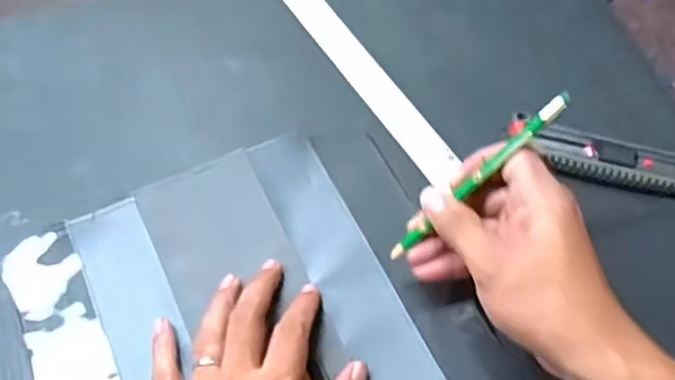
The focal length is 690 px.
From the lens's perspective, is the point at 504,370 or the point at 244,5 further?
the point at 244,5

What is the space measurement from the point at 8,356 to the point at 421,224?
0.264 m

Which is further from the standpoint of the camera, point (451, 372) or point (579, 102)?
point (579, 102)

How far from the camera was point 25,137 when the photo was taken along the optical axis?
1.667ft

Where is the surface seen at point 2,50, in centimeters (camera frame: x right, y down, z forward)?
(-26.6, -11.1, 55.0)

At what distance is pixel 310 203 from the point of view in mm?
473

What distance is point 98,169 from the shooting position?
0.505 meters

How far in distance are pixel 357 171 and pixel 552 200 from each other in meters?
0.168

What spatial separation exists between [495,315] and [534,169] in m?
0.085

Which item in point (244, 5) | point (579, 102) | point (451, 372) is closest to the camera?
point (451, 372)

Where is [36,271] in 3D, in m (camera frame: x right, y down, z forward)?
(-0.192, 0.052, 0.442)

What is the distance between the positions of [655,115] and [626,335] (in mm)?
240

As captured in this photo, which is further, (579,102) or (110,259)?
(579,102)

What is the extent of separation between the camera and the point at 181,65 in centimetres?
55.2

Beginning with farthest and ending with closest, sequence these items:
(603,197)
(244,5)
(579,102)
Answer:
(244,5) → (579,102) → (603,197)

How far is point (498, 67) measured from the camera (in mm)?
545

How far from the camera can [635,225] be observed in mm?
462

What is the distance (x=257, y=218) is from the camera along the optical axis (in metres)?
0.466

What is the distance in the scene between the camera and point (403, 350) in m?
0.423

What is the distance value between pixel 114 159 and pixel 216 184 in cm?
8.8

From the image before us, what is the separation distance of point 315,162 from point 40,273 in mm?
195

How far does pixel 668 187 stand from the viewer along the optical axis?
1.529ft

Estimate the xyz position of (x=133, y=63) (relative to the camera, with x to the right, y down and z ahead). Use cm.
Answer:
(-16.2, -10.0, 54.9)
